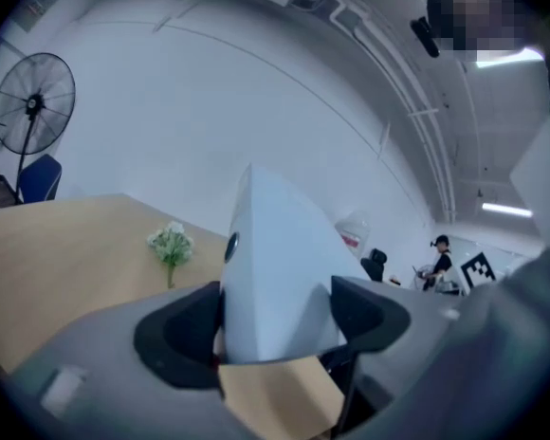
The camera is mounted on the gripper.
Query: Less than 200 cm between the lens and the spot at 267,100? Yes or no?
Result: Yes.
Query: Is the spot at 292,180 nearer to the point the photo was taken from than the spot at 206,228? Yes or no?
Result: No.
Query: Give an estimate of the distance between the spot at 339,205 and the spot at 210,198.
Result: Roughly 106.0 cm.
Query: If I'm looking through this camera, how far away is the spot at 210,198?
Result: Roughly 84.5 cm.
